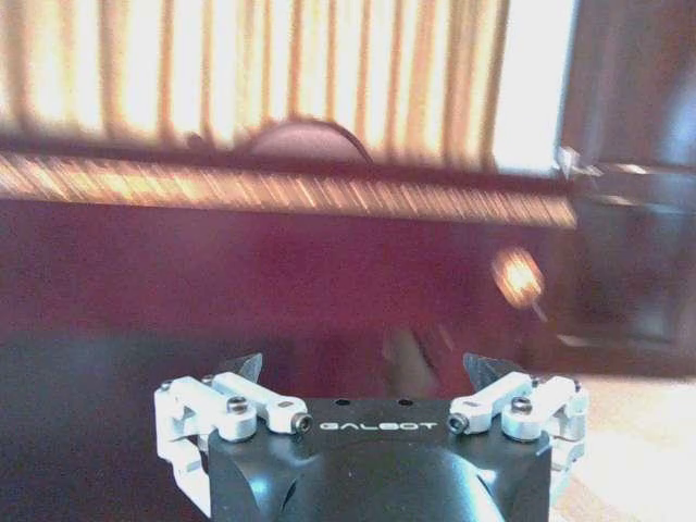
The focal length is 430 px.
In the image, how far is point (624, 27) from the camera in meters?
1.46

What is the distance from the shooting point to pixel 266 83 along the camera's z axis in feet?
5.43

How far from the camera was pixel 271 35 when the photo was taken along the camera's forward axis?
5.288 feet

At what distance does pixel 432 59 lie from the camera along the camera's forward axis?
1.74 meters

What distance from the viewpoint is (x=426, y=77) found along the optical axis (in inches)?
68.84

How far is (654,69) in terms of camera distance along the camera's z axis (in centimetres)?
148.6

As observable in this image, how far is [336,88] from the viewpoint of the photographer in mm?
1705

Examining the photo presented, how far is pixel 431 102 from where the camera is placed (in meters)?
1.76
